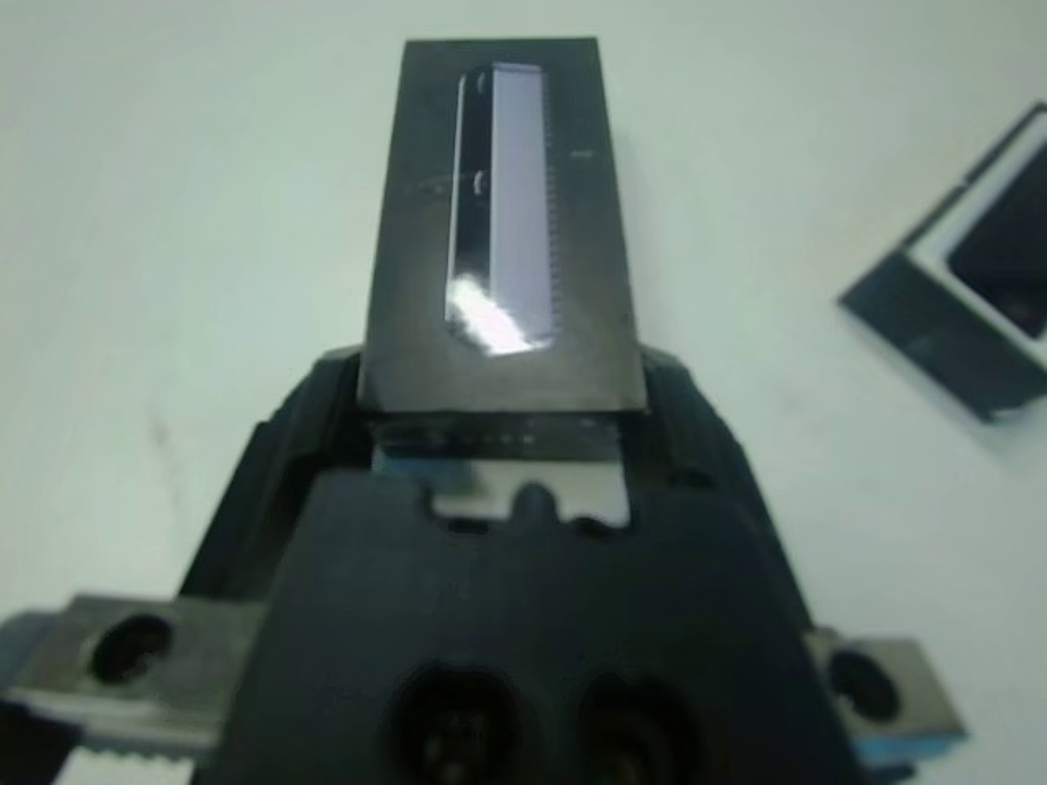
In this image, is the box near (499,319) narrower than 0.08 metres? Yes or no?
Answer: Yes.
